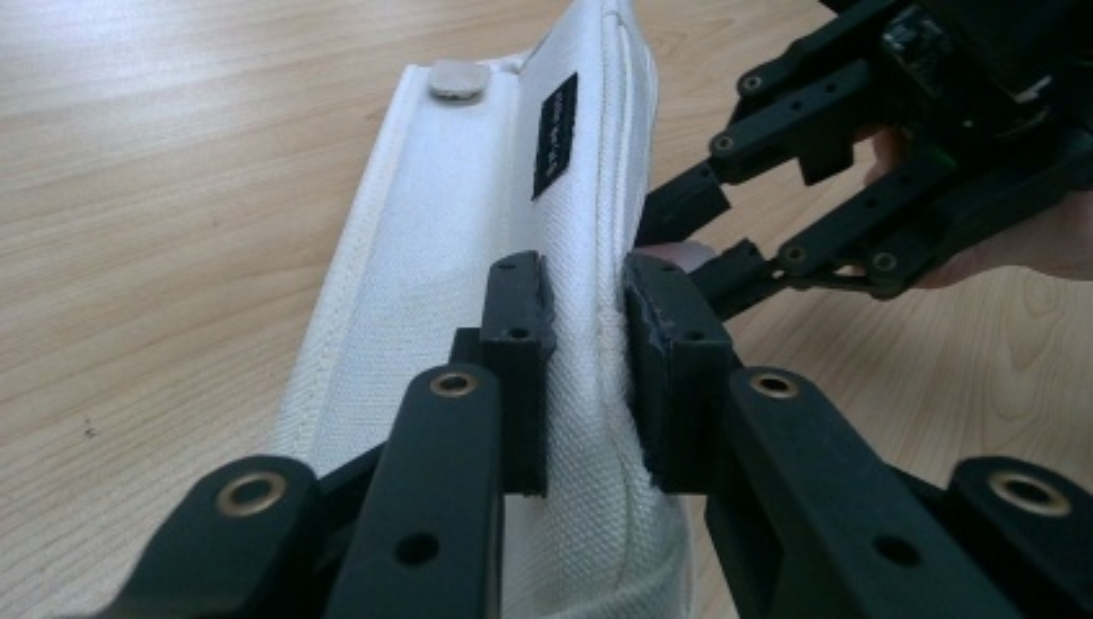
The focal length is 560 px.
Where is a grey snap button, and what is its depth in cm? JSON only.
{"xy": [457, 81], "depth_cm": 25.0}
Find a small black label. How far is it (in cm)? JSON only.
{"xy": [555, 137], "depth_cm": 15.7}
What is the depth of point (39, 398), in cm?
15.1
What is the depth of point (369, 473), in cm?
7.4
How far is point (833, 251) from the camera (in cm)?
15.4
